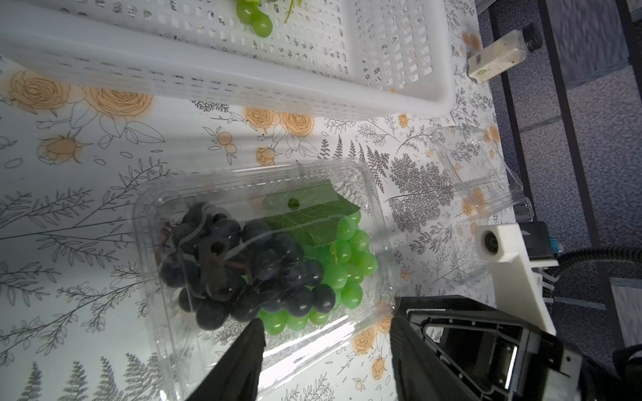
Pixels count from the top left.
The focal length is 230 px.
(1) in the cam frame, jaws up or down toward the white perforated basket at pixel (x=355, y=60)
Return JSON.
Solution: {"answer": "up"}
(2) Distance and direction, both horizontal and vertical, from the gripper's aim to the container at pixel (x=186, y=346), in mm? Roughly is fine. Return JSON. Positive means right and down.
Solution: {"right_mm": -105, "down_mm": 83}
(3) how much do we shift the wrist sideways to center the fingers on the green leaf at pixel (x=311, y=223)
(in mm) Roughly is fine. Return JSON. Count right as positive.
Solution: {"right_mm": -9}
(4) how much do we shift the wrist sideways to center the fingers on the white perforated basket
(in mm) Roughly is fine. Return JSON. Positive means right.
Solution: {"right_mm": 41}
(5) depth of the container at pixel (x=186, y=346)
(in mm) Roughly is fine. Return JSON.
Solution: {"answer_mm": 171}
(6) Does the TCP fall short of the white perforated basket after 450 mm along its heading? Return JSON.
Solution: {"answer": false}
